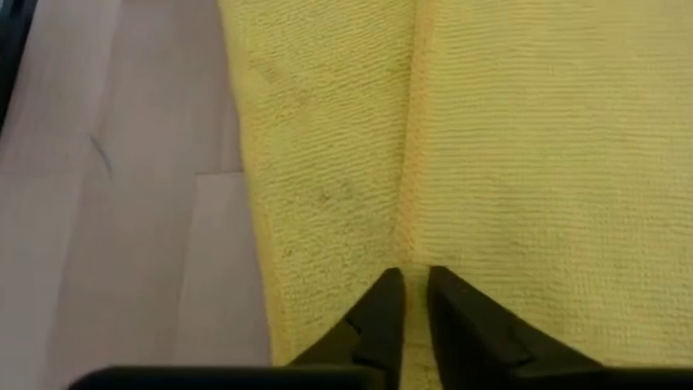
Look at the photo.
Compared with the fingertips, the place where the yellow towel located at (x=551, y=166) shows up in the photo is higher.
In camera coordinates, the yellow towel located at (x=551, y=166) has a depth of 4 inches.
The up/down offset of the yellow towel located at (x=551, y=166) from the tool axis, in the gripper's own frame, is 1 inch up.
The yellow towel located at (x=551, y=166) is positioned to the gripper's right.
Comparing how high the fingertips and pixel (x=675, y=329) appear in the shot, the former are higher.
